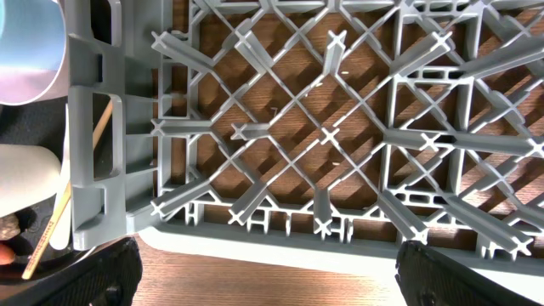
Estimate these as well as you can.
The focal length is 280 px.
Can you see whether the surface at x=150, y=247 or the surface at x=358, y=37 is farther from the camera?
the surface at x=150, y=247
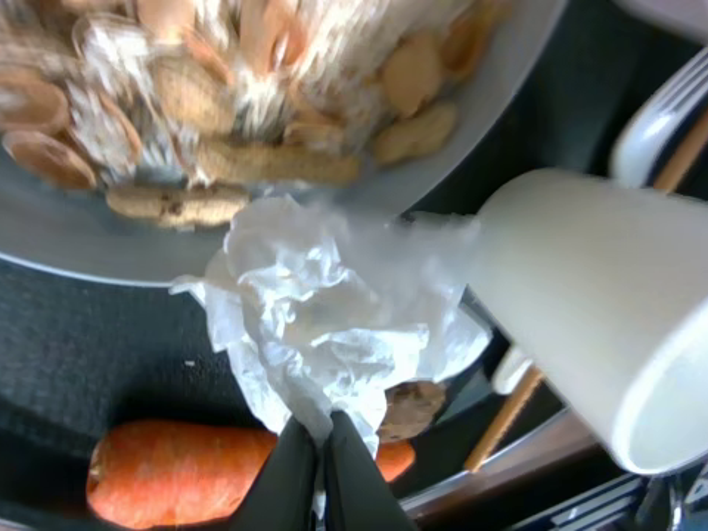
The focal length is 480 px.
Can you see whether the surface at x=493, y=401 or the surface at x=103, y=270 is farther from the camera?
the surface at x=493, y=401
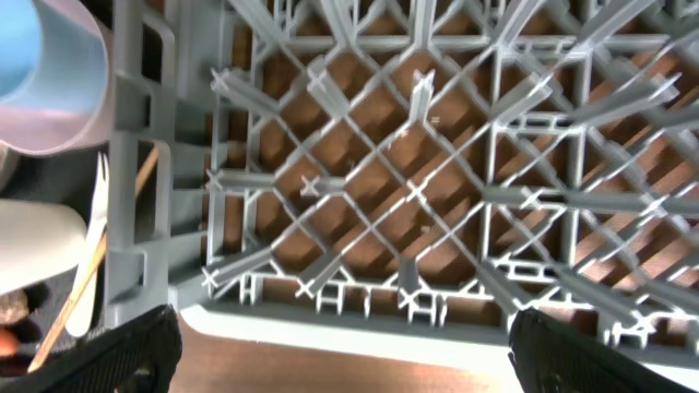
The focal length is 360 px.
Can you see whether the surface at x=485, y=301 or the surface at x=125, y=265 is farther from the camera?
the surface at x=485, y=301
